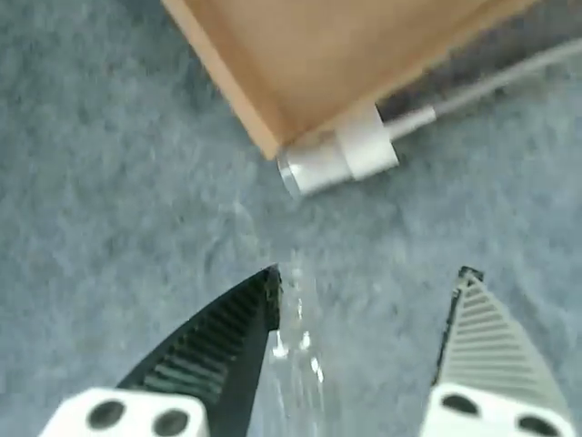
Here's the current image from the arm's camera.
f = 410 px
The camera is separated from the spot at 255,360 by 4.3 inches.
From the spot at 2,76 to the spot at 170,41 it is 2.9 inches.
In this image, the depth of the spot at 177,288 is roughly 7.3 inches.
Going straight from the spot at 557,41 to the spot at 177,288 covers 7.0 inches.
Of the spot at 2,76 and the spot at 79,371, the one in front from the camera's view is the spot at 2,76.
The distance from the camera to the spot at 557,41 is 5.6 inches.
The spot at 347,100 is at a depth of 6.0 inches.
